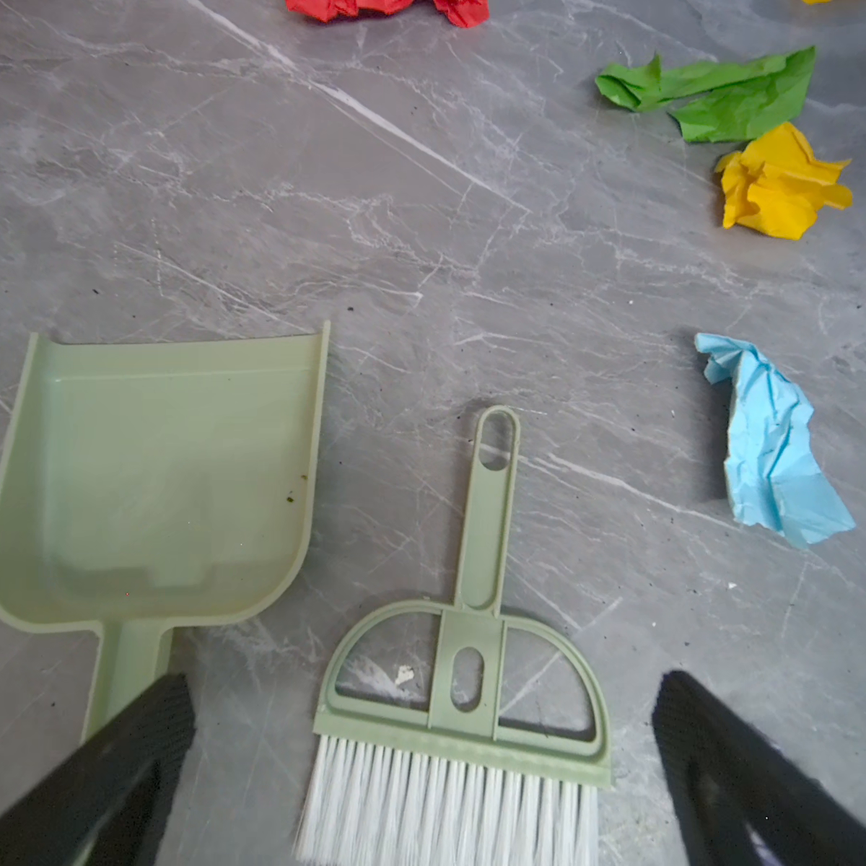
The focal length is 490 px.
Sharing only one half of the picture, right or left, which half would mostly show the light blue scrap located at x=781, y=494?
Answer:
Right.
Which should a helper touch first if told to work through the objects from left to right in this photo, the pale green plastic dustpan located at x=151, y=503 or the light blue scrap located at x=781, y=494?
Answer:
The pale green plastic dustpan.
